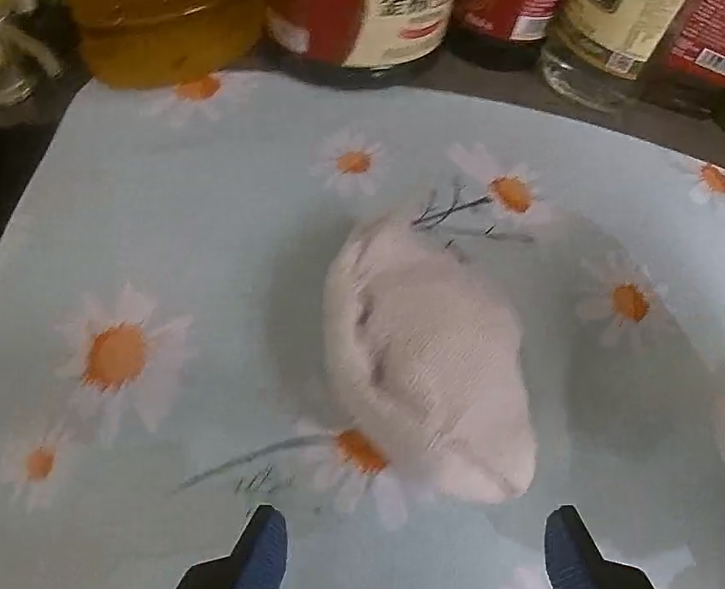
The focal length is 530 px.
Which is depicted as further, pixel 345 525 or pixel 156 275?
pixel 156 275

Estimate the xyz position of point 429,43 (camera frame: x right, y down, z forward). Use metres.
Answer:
(0.032, -0.135, 0.258)

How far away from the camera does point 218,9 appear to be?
246 mm

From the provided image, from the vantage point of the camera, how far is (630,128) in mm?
280

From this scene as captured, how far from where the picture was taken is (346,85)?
0.265m

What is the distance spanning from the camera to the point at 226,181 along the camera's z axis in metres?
0.234

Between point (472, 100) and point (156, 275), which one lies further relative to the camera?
point (472, 100)

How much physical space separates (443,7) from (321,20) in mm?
60

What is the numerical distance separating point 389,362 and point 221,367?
0.074 metres

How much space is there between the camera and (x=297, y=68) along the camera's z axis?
0.265m

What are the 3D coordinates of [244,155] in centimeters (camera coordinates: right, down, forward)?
(-5.7, -6.7, 24.2)

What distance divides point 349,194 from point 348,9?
3.56 inches

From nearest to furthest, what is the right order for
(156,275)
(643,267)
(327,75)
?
(156,275), (643,267), (327,75)

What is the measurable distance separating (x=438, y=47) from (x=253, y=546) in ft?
0.872

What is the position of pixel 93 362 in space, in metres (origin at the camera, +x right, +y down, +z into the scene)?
(-0.107, 0.023, 0.190)

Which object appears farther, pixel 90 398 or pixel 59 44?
pixel 59 44

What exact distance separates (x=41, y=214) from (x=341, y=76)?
0.163 m

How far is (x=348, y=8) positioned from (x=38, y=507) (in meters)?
0.246

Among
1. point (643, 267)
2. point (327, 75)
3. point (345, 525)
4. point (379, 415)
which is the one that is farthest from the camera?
point (327, 75)

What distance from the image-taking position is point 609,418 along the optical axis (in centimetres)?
19.3

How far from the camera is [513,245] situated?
0.751 ft

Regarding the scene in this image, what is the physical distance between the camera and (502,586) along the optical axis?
160 mm

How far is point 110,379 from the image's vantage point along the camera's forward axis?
187mm
